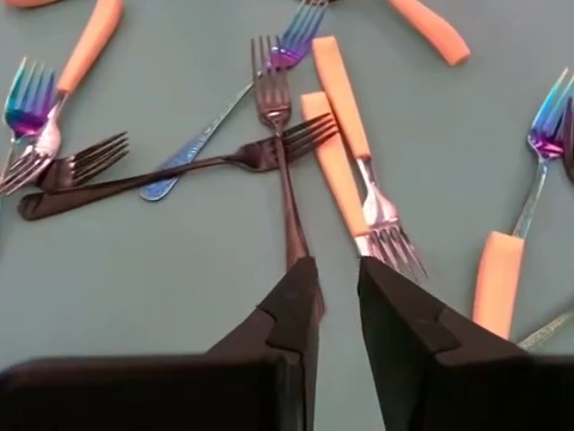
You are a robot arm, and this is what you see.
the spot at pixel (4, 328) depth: 8.6 inches
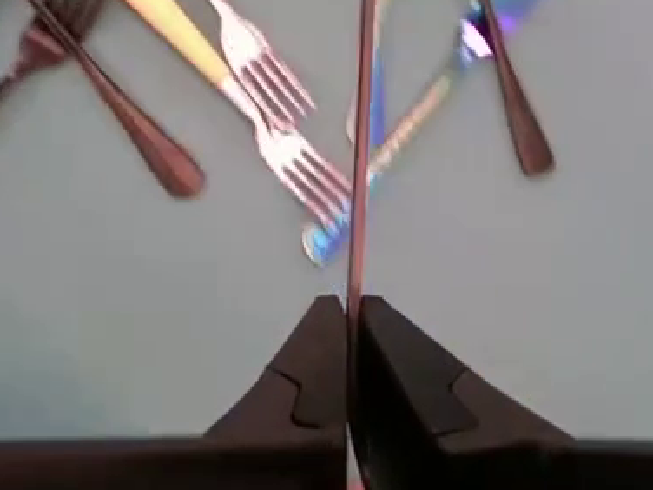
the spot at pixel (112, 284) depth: 10.6 inches
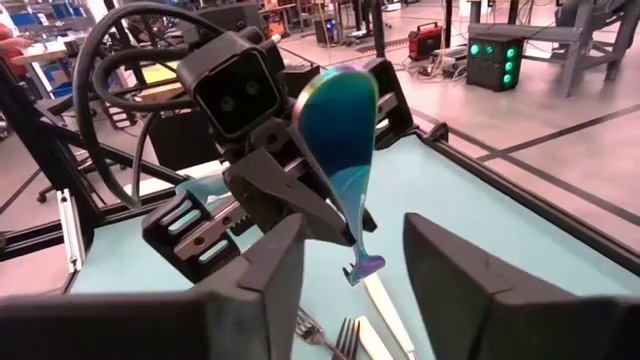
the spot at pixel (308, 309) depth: 16.5 inches
